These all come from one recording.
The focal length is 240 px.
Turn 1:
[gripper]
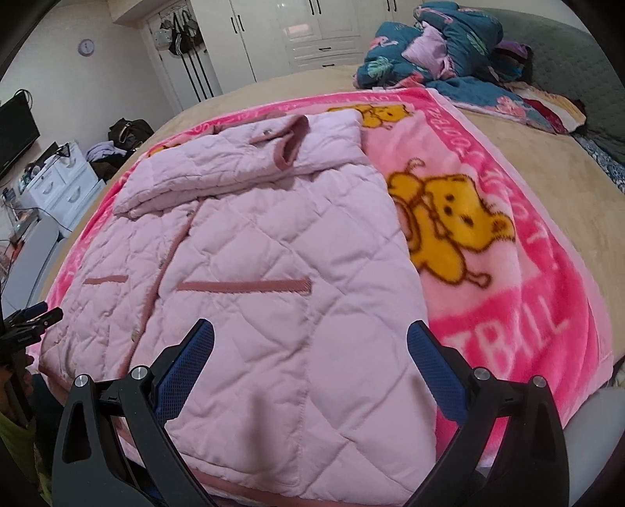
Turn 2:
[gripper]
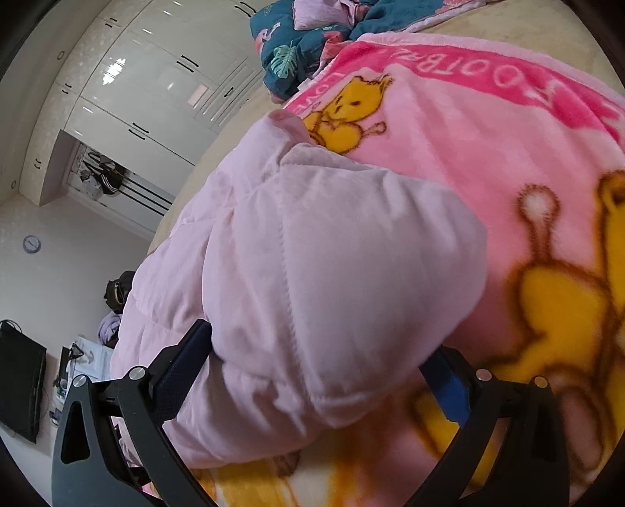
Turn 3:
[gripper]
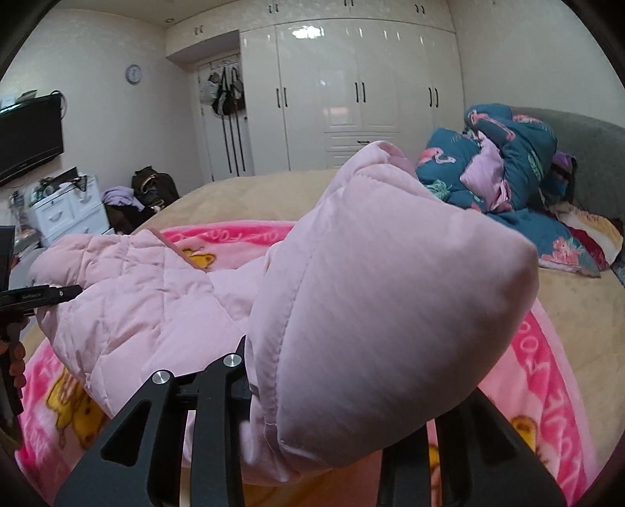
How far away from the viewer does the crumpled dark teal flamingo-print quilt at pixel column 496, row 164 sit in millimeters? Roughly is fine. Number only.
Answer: 623
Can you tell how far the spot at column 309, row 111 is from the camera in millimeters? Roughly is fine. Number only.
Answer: 2134
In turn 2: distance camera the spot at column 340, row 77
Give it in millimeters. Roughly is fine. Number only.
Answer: 352
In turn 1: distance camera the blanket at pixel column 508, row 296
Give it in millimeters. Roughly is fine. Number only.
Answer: 151
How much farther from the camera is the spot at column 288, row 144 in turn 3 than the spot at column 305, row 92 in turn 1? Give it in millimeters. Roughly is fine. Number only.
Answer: 1511
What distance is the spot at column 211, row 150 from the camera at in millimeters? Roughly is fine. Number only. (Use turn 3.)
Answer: 2955
